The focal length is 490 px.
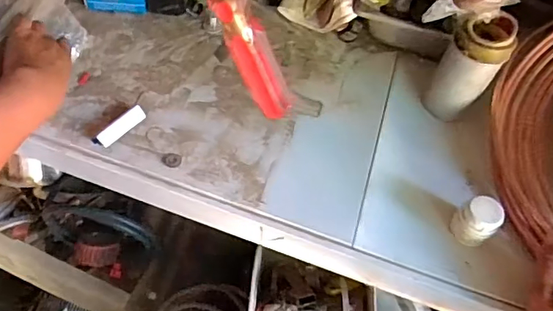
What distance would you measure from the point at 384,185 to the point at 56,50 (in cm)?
38.2

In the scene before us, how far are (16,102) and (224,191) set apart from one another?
22.3cm

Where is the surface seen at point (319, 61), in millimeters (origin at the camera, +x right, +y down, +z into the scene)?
(54, -122, 638)

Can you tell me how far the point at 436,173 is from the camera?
556 mm

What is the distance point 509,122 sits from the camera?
0.561m

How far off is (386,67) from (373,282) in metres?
0.265

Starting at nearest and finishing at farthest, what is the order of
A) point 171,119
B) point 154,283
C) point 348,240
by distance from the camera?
point 348,240
point 171,119
point 154,283

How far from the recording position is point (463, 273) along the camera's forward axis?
0.511 meters

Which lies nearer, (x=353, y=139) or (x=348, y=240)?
(x=348, y=240)

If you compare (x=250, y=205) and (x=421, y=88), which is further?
(x=421, y=88)

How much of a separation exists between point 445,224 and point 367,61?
0.225 meters

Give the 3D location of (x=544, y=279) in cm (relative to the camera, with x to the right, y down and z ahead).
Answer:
(22.7, 10.5, 46.2)

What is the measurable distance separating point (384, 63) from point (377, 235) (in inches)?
9.17

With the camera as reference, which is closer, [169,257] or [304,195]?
[304,195]

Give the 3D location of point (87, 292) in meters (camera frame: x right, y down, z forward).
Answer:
(-0.286, 0.206, 0.725)

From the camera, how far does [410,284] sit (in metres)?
0.506

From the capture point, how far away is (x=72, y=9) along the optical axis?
62.8 centimetres

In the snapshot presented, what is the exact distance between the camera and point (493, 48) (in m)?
0.508

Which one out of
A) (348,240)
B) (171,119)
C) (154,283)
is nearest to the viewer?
(348,240)

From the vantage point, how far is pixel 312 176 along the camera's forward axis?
1.783 feet

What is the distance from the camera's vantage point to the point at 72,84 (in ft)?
1.851

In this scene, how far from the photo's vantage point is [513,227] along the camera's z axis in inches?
20.84

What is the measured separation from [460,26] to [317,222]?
25.0 cm
